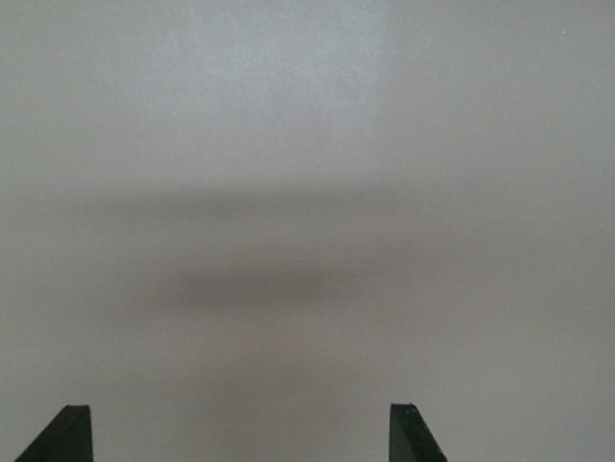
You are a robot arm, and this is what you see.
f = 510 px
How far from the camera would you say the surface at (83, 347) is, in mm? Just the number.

542

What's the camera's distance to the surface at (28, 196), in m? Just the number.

0.499

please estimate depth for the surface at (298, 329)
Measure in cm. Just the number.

55.8

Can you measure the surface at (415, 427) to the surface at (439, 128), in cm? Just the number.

42.7

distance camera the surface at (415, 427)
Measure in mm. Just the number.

134

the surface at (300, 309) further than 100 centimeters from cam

no

